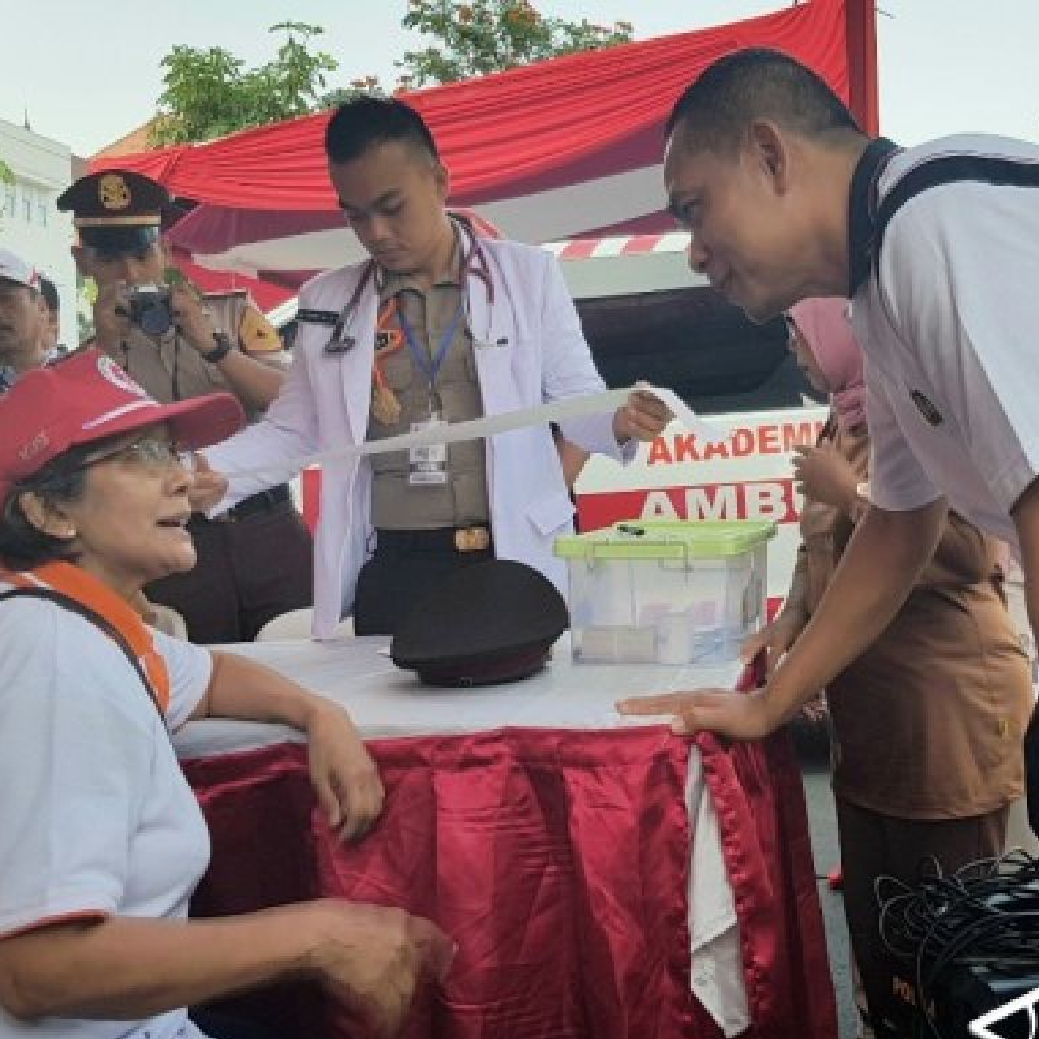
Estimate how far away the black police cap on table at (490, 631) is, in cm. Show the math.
Opposite edges: (396, 623), (569, 623)
True size: about 25.4 cm
Size in the image = 569 - 396 = 173 px
Focal length: about 1340 px
Depth = focal length * true size / size in the image = 1340 * 25.4 / 173 = 196.7 cm
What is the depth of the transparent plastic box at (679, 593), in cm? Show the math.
Opposite edges: (566, 591), (765, 591)
True size: about 31.6 cm
Size in the image = 765 - 566 = 199 px
Depth = focal length * true size / size in the image = 1340 * 31.6 / 199 = 212.8 cm
